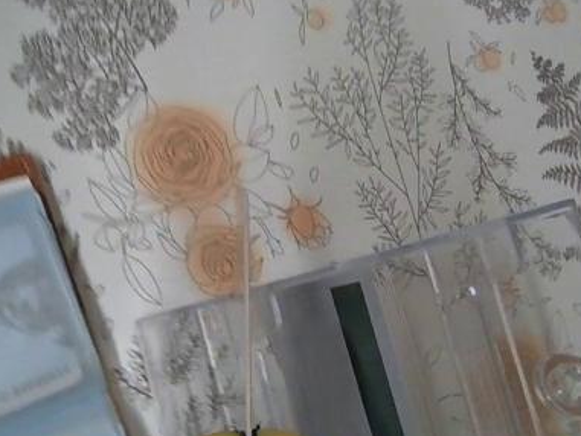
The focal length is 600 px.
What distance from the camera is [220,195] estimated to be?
22.6cm

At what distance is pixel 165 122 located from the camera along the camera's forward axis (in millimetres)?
223

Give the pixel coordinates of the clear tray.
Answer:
(481, 330)

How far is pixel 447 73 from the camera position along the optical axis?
0.936 ft

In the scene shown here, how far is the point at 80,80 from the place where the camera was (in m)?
0.21

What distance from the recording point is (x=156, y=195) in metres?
0.22

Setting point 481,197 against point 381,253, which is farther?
point 481,197

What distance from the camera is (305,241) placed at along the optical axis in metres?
0.24

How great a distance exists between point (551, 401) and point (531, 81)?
154 millimetres

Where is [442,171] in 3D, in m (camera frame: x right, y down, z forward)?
(0.067, -0.020, 0.273)

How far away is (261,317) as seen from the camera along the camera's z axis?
0.22m

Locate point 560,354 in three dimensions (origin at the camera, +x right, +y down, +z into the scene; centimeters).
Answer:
(12.3, 6.3, 27.9)

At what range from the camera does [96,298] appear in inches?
7.86

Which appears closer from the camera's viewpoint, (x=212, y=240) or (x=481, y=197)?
(x=212, y=240)

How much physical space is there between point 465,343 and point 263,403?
3.78 inches

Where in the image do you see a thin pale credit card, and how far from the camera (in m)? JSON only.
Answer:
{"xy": [249, 314], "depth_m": 0.219}

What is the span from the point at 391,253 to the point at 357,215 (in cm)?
2.1

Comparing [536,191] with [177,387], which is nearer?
[177,387]

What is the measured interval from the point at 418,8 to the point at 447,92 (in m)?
0.04
